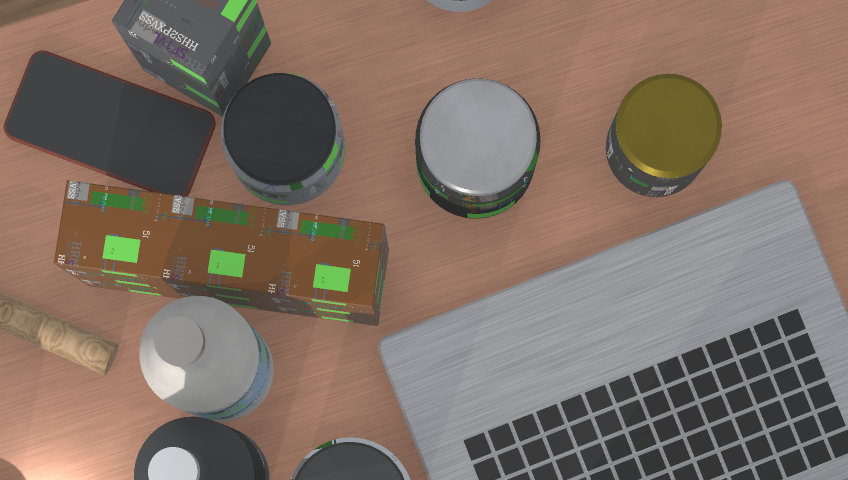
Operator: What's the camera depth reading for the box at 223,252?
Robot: approx. 5.2 ft
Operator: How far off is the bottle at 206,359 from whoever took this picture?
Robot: approx. 4.9 ft
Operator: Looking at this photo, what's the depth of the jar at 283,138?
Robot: approx. 5.5 ft
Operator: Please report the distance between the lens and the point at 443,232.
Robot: approx. 5.8 ft
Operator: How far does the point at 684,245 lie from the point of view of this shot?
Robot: approx. 5.7 ft
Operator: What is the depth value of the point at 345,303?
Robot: approx. 5.2 ft
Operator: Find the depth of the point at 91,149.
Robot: approx. 5.8 ft
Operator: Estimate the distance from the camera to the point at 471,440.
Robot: approx. 5.7 ft
